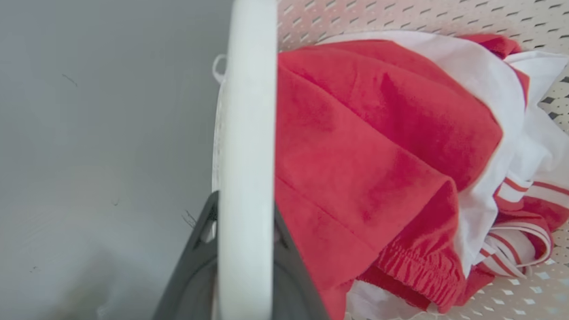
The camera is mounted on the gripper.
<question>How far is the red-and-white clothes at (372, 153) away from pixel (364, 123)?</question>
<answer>14mm</answer>
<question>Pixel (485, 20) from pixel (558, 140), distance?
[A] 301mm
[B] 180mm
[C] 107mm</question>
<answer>[C] 107mm</answer>
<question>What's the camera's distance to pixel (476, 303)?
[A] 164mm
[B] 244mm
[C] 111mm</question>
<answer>[B] 244mm</answer>
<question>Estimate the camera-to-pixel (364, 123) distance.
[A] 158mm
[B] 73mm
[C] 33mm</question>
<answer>[A] 158mm</answer>
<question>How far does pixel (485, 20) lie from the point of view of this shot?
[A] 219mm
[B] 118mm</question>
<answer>[A] 219mm</answer>
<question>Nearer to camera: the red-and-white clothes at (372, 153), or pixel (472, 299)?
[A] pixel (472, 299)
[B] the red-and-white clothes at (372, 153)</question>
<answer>[B] the red-and-white clothes at (372, 153)</answer>
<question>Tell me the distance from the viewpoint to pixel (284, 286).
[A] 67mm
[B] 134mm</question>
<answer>[A] 67mm</answer>
